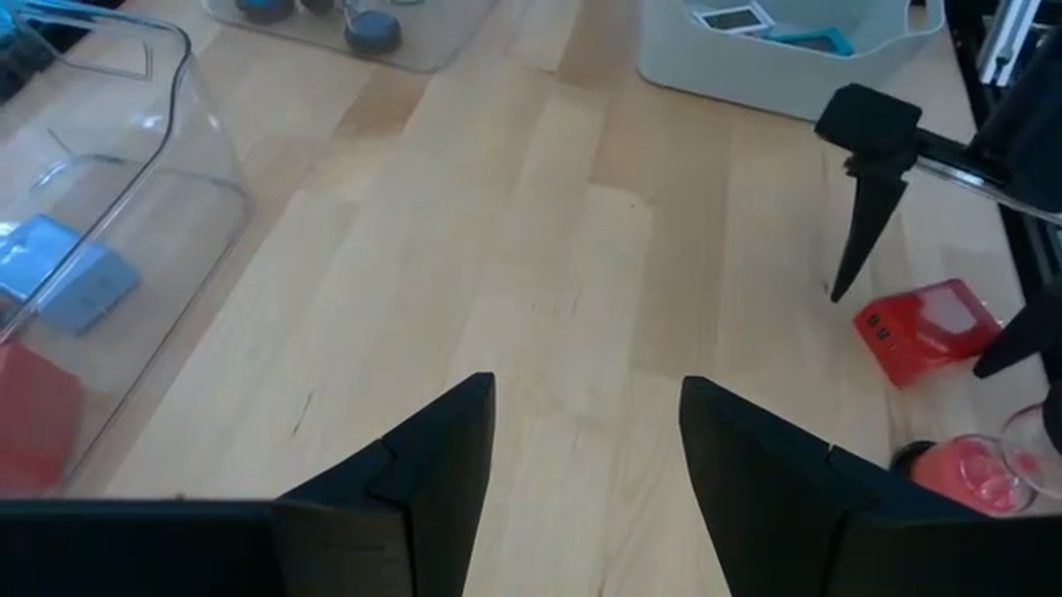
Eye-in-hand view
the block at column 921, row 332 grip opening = 6cm.
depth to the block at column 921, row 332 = 29cm.
